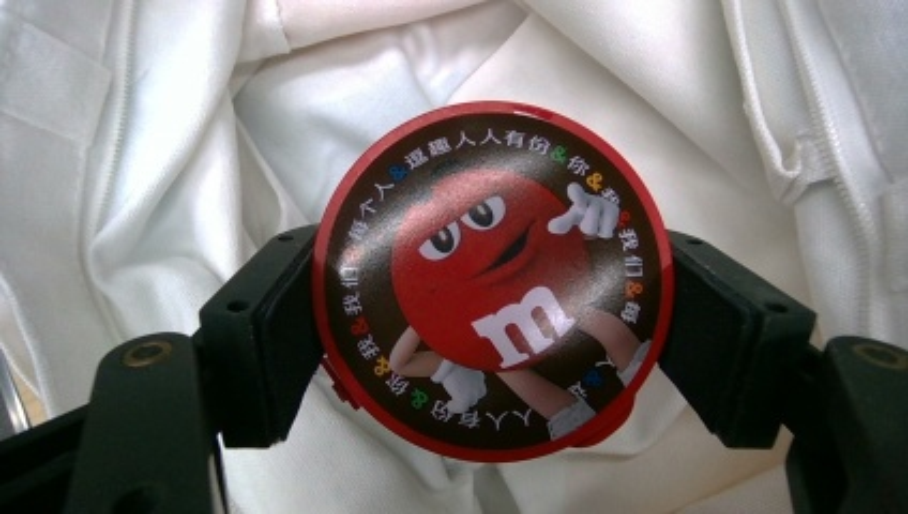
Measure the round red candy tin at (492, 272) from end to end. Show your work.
Real size ~ 5.5 cm
Opposite edges: (492, 103), (492, 461)
Apparent size = 461 - 103 = 358 px
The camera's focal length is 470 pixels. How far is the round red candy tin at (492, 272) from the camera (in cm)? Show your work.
Distance from the camera = focal length * real size / apparent size = 470 * 5.5 / 358 = 7.2 cm
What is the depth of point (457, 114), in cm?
7.3
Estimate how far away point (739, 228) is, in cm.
16.4
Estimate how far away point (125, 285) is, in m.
0.141
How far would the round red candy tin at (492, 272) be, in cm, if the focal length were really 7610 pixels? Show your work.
Distance from the camera = focal length * real size / apparent size = 7610 * 5.5 / 358 = 116.9 cm
